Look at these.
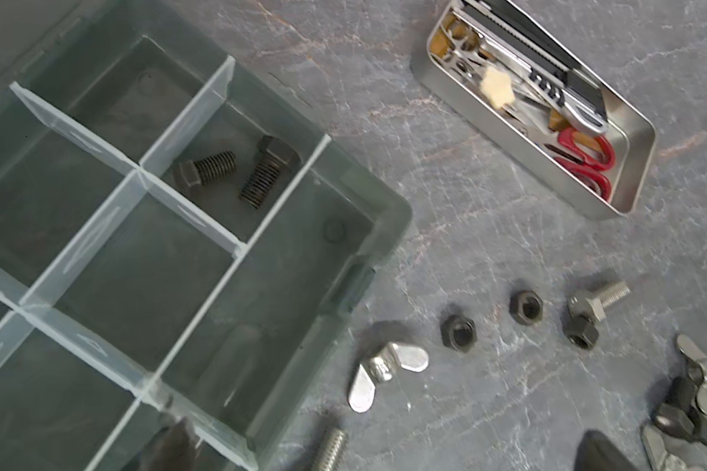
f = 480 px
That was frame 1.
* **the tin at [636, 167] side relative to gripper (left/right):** Right.
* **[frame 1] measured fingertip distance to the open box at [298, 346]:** 205 mm.
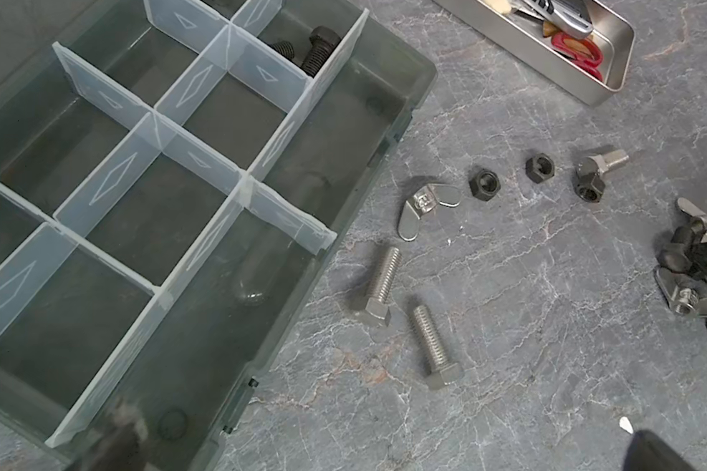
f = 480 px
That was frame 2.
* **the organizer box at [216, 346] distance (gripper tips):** 226 mm.
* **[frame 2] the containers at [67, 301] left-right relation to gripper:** Left.
